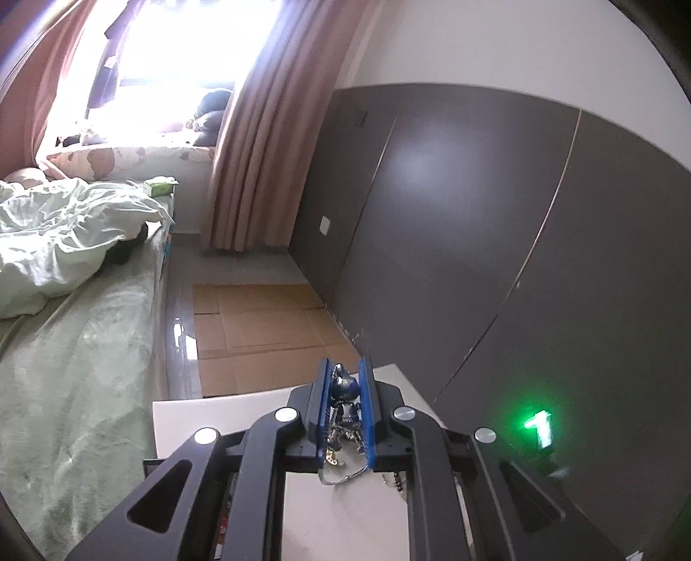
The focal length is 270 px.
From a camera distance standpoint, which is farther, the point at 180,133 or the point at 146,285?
the point at 180,133

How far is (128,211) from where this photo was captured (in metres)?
0.499

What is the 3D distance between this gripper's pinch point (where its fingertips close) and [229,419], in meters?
0.281

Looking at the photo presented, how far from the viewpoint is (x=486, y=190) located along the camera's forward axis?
2.182ft

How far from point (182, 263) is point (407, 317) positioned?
127.8 cm

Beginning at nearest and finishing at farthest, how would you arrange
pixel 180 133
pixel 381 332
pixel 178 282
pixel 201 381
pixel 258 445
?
pixel 258 445, pixel 201 381, pixel 381 332, pixel 178 282, pixel 180 133

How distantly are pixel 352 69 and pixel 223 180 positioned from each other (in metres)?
1.053

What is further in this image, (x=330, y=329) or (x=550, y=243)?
(x=330, y=329)

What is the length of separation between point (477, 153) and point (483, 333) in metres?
0.558

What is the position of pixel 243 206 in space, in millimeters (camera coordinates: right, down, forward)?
(-598, -519, 1420)

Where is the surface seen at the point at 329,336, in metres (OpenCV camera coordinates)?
(-0.073, 0.196, 1.243)

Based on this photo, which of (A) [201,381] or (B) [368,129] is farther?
(B) [368,129]

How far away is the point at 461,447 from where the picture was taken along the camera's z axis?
0.068m

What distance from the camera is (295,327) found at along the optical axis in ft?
4.013

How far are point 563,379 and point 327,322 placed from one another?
1.071m

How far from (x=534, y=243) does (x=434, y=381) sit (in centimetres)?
55.5

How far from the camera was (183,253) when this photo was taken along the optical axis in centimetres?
143.6

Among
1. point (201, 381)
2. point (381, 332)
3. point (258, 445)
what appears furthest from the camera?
point (381, 332)

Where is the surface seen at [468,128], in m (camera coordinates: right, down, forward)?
(0.409, -0.552, 0.682)

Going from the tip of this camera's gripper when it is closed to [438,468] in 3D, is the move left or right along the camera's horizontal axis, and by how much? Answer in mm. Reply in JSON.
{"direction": "right", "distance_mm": 25}

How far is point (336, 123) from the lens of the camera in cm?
130.9

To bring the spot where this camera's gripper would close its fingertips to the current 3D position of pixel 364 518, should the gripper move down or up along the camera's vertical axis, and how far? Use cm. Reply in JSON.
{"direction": "down", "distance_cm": 24.7}

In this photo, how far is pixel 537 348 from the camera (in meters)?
0.553

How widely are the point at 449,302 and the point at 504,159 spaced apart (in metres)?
0.484

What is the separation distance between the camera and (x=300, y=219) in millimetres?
1696

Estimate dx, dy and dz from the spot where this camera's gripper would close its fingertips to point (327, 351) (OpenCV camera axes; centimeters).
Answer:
(-8.0, 21.5, 102.3)

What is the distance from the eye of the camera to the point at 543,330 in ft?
1.777
